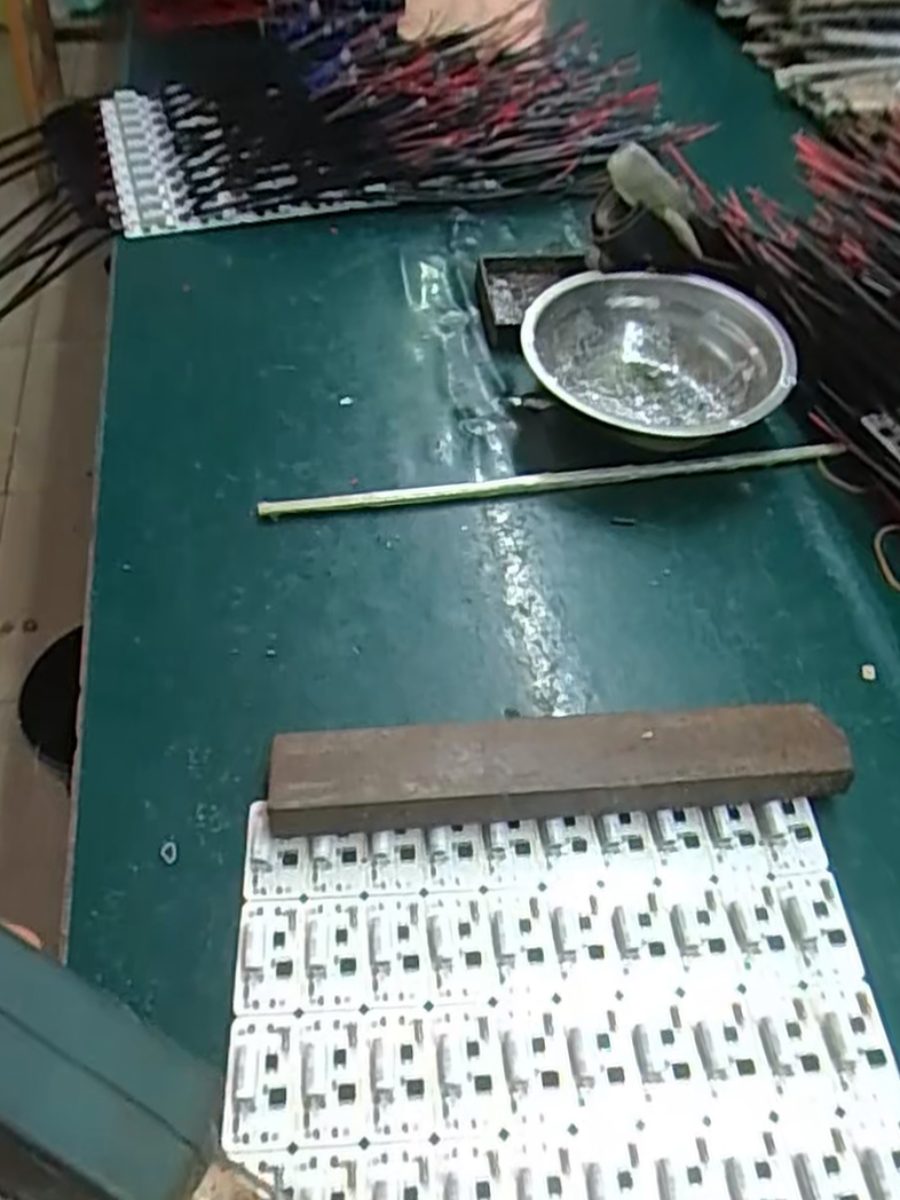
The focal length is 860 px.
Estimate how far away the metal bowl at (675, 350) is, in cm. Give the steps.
Endpoints: (521, 351), (797, 369)
Physical size ~ 14.3 cm
Size in the image = sqrt((797 - 521)**2 + (369 - 351)**2) = 277 px
Distance = focal length * physical size / size in the image = 860 * 14.3 / 277 = 44.4 cm
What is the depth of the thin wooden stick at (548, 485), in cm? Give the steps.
Endpoints: (257, 515), (843, 452)
Physical size ~ 27.8 cm
Size in the image = sqrt((843 - 257)**2 + (515 - 452)**2) = 589 px
Distance = focal length * physical size / size in the image = 860 * 27.8 / 589 = 40.6 cm
